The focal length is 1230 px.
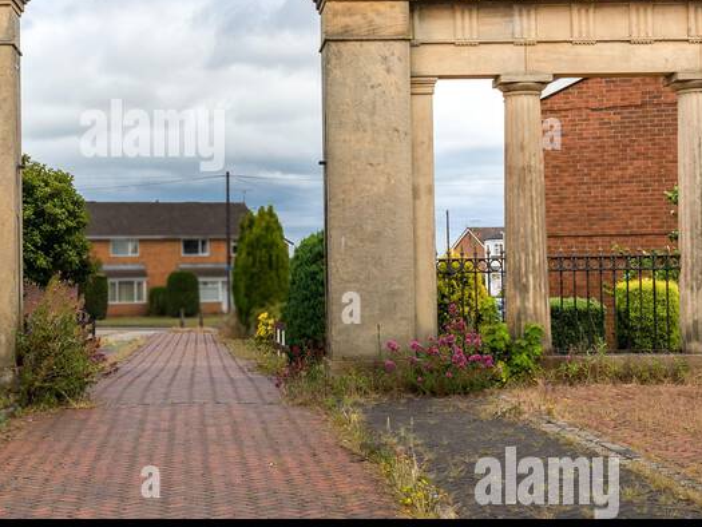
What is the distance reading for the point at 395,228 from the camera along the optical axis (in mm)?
14619

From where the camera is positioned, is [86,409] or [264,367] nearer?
[86,409]

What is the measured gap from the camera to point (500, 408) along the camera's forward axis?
513 inches

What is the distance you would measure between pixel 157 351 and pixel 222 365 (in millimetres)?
7414

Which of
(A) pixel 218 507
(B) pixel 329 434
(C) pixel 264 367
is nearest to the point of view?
(A) pixel 218 507

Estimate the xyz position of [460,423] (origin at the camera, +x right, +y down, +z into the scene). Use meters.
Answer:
(1.02, 1.53, 12.24)

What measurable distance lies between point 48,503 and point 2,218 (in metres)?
6.13

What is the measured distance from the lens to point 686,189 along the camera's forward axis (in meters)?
15.9

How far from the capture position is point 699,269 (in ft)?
52.0

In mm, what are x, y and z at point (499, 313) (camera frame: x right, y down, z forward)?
(1817, 617, 15927)

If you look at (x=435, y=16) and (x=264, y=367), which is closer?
(x=435, y=16)

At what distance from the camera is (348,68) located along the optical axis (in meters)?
14.5

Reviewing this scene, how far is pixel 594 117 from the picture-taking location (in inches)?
965

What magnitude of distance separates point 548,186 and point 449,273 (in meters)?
9.56

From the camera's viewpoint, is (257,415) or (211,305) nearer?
(257,415)

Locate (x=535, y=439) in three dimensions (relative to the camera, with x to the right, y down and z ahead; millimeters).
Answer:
(1549, 1501, 11041)

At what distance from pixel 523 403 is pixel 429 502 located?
17.0ft

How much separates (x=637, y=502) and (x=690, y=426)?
3.56m

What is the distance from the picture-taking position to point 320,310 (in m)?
17.3

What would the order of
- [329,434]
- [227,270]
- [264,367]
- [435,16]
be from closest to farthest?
1. [329,434]
2. [435,16]
3. [264,367]
4. [227,270]

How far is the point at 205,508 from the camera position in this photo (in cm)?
803

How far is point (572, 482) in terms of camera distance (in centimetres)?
911
